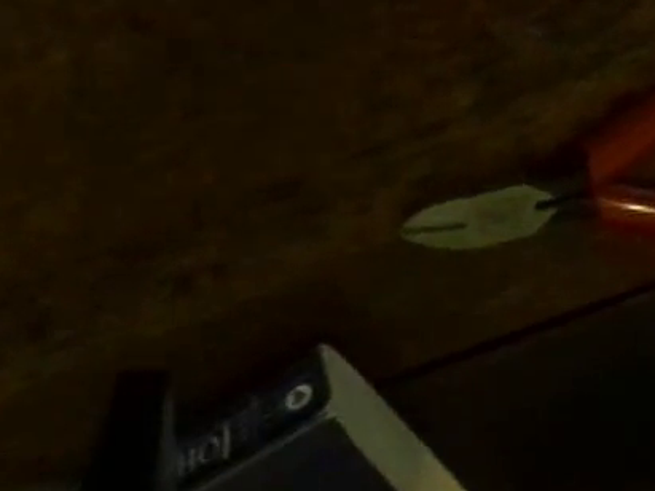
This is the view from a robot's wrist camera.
The point at 348,217 has a depth from the camera of 29.4cm.
The point at 549,121 has a depth from the camera of 28.0cm.
The point at 220,485 has a depth from the camera of 29.9cm.
The point at 303,447 has a depth from the camera of 29.1cm.
The point at 56,405 has a depth from the camera of 32.7cm.
The point at 86,391 has a depth from the camera of 32.4cm.
